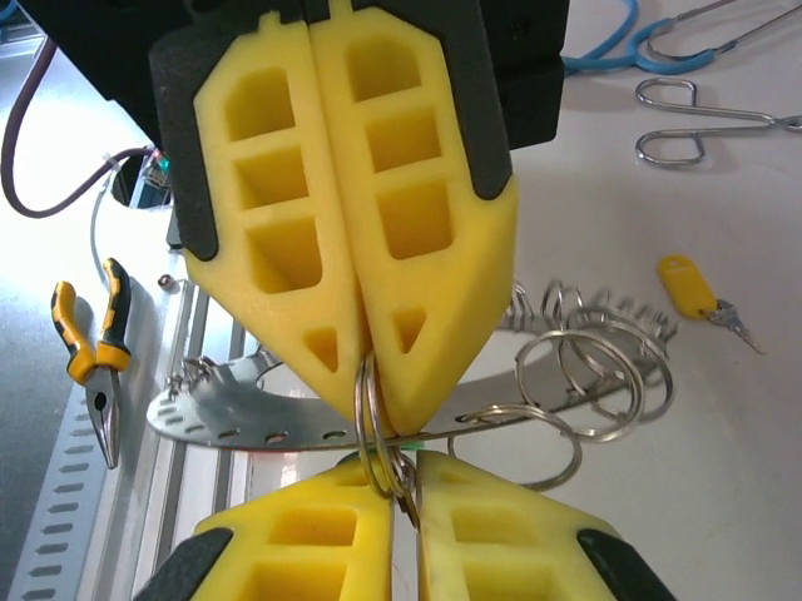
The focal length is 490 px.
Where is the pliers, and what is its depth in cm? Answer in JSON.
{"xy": [95, 372], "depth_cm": 30.9}
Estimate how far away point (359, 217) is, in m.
0.072
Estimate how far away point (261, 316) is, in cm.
7.3
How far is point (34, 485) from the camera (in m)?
0.293
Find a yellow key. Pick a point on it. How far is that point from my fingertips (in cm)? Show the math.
Where the fingertips would meet: pixel (405, 476), depth ≈ 9.4 cm
Yellow key: pixel (689, 291), depth ≈ 29.5 cm
Ahead = object depth - fingertip depth = 29.5 - 9.4 = 20.1 cm
Right of the fingertips ≈ 17.4 cm
Down from the fingertips ≈ -3.9 cm
Total distance = sqrt(ahead^2 + right^2 + down^2) = sqrt(20.1^2 + 17.4^2 + (-3.9)^2) = 26.9 cm
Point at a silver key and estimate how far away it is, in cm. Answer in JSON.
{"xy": [724, 316], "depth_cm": 28.7}
